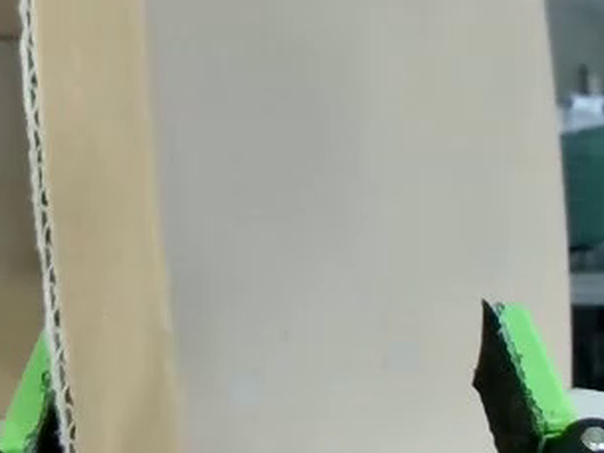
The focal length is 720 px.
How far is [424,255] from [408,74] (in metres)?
0.114

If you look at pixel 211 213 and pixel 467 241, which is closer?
pixel 211 213

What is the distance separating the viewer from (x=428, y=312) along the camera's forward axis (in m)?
0.452

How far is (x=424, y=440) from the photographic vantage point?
1.477 ft

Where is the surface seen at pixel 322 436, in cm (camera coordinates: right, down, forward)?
(1.2, 11.8, 39.6)

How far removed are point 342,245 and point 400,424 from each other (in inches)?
4.78

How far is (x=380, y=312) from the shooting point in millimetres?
426

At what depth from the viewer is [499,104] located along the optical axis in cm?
51.0

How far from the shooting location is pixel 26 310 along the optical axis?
291 mm

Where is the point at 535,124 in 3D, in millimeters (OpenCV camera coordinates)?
(182, -77, 540)

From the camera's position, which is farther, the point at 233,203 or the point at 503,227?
the point at 503,227

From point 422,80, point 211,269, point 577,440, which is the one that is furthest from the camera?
point 422,80

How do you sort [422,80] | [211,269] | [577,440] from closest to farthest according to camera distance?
[577,440] < [211,269] < [422,80]

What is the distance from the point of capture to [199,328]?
0.348 metres

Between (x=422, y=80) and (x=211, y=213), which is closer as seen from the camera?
(x=211, y=213)

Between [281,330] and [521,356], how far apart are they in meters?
0.265

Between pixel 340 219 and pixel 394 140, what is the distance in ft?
0.218

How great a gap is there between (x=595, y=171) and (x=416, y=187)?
1630mm

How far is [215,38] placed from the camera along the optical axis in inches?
14.06

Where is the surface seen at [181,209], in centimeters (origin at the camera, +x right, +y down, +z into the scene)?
(-5.7, -0.8, 34.3)

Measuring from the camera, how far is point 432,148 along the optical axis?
459 millimetres

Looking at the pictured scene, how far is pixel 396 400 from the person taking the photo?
43.3 cm

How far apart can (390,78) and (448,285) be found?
0.453ft
